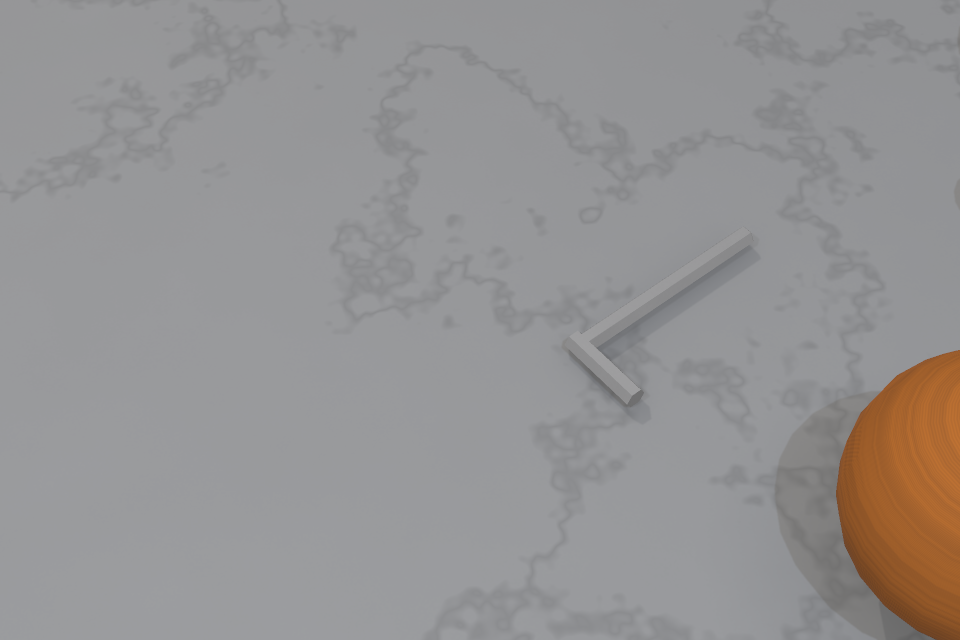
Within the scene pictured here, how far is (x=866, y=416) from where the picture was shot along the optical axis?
382 millimetres

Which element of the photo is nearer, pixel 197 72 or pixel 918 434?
pixel 918 434

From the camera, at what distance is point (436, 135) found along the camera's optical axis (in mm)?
512

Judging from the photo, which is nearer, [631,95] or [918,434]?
[918,434]

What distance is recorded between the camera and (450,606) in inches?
15.97

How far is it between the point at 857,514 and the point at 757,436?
0.220 feet

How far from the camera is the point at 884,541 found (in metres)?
0.36

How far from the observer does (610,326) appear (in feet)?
1.49

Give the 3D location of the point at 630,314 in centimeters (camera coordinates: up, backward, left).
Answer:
(0.2, -45.8, -4.5)

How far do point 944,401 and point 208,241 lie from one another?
0.23 m

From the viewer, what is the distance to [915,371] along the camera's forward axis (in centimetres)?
38.0

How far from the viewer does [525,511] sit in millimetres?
423

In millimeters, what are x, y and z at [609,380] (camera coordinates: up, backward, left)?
(-18, -445, -38)

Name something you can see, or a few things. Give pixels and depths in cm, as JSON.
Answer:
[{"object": "hex key", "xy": [641, 308], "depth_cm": 46.0}]

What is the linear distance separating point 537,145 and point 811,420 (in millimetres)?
134

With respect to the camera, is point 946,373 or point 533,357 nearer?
point 946,373

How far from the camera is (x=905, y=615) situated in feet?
1.23

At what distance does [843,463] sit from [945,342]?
0.09 meters
